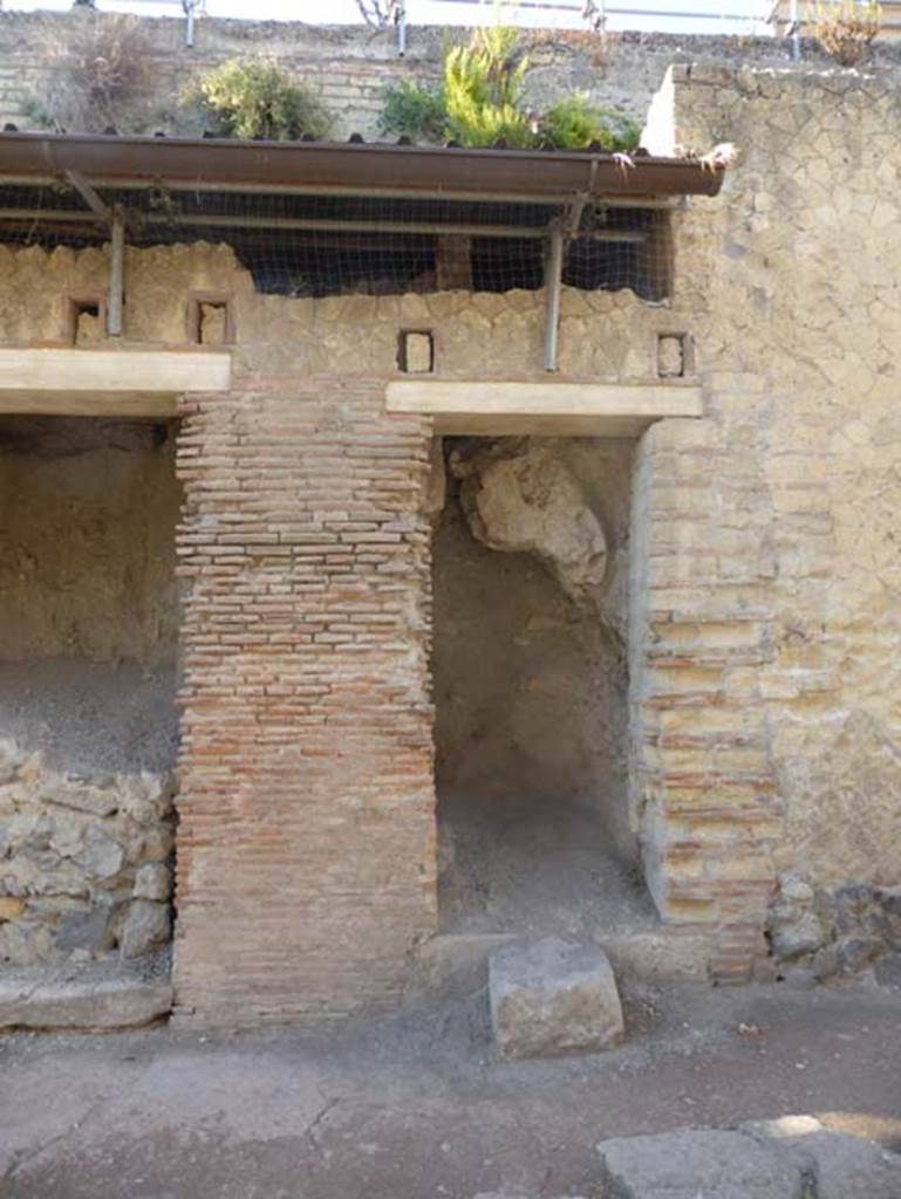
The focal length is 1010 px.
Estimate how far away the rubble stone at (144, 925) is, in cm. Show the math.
Edge pixels: (139, 899), (139, 957)
Real span ≈ 33.3 cm
Apparent span = 957 − 899 = 58 px
Depth = focal length × real span / apparent span = 1010 × 33.3 / 58 = 579.9 cm
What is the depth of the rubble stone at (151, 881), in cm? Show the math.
Edge pixels: (134, 881), (171, 881)
Real span ≈ 21.7 cm
Apparent span = 171 − 134 = 37 px
Depth = focal length × real span / apparent span = 1010 × 21.7 / 37 = 592.4 cm
